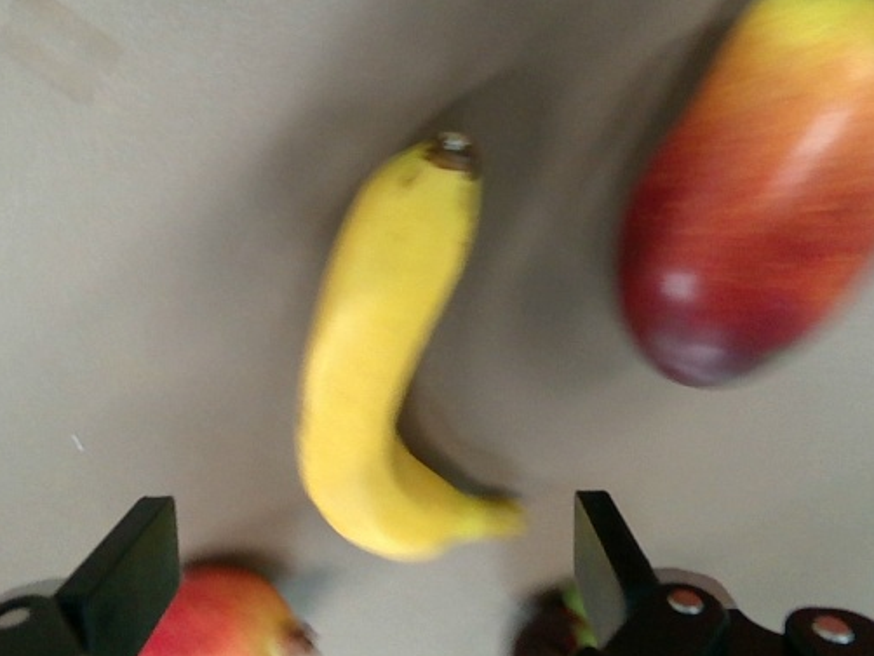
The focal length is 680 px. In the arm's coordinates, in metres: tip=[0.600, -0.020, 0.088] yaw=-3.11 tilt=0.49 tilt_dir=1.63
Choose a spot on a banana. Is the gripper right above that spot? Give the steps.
Banana: at (380, 362)
Going straight down, the gripper lands at: (383, 341)
Offset right in the image ≈ -0.002 m
Offset up in the image ≈ -0.009 m
Image right, in the arm's axes = (cos(yaw), sin(yaw)) = (cos(-3.11), sin(-3.11)) = (-1.000, -0.032)
Image up, in the arm's axes = (-sin(yaw), cos(yaw)) = (0.032, -1.000)
Move = offset right · image right + offset up · image up = -0.002 · (-1.000, -0.032) + (-0.009) · (0.032, -1.000) = (0.002, 0.009) m
Target = tip + move = (0.600, -0.020) + (0.002, 0.009) = (0.602, -0.011) m
Length of the move = √(0.002² + 0.009²) = 0.009 m
Lined up (within 0.02 m)? 0.009 < 0.02, so yes
